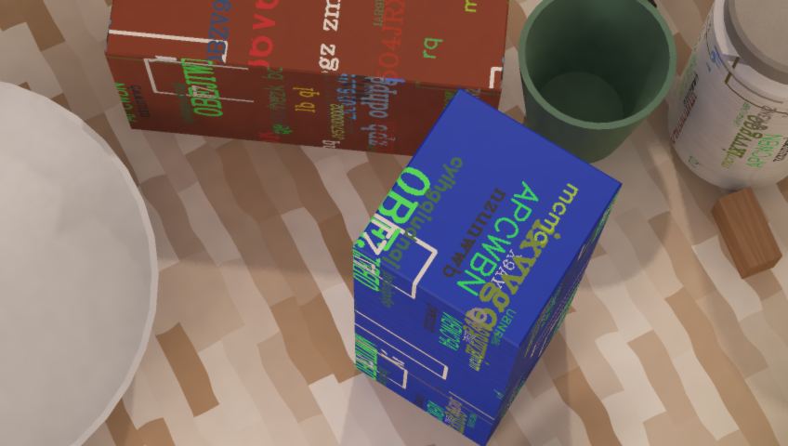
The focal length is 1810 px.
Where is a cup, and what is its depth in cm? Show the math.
Location: (594, 72)
Edge pixels: (521, 81), (672, 81)
Apparent span = 672 - 521 = 151 px
Physical span ≈ 6.5 cm
Depth = focal length · physical span / apparent span = 1810 · 6.5 / 151 = 77.9 cm
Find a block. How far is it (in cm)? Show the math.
Location: (746, 232)
Edge pixels: (729, 194), (763, 270)
Apparent span = √((763 - 729)² + (270 - 194)²) = 83 px
Physical span ≈ 3.8 cm
Depth = focal length · physical span / apparent span = 1810 · 3.8 / 83 = 82.9 cm
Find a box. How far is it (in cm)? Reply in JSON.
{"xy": [474, 264], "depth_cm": 63.5}
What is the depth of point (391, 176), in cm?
85.1
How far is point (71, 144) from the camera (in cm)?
81.7
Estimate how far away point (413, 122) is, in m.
0.809
